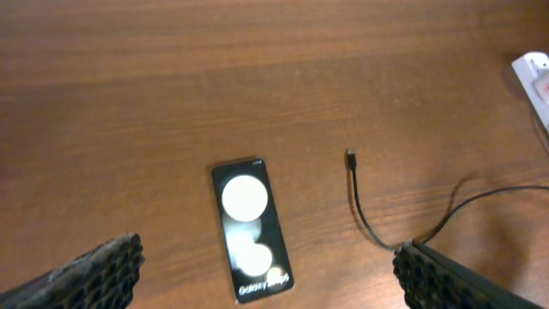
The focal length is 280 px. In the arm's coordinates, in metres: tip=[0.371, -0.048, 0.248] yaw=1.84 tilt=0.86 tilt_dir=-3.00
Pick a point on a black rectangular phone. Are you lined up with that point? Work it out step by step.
Black rectangular phone: pixel (262, 275)
Going straight down, the gripper lands at: (240, 264)
Error right in the picture ≈ 0.027 m
Error up in the picture ≈ -0.012 m
Picture right, in the arm's axes = (cos(yaw), sin(yaw)) = (cos(1.84), sin(1.84)) = (-0.266, 0.964)
Picture up, in the arm's axes = (-sin(yaw), cos(yaw)) = (-0.964, -0.266)
Move = error right × picture right + error up × picture up = 0.027 × (-0.266, 0.964) + (-0.012) × (-0.964, -0.266) = (0.004, 0.029) m
New position = tip + move = (0.371, -0.048) + (0.004, 0.029) = (0.375, -0.019) m
Distance to move = √(0.004² + 0.029²) = 0.029 m
Lined up (within 0.02 m)? 0.029 ≥ 0.02, so no
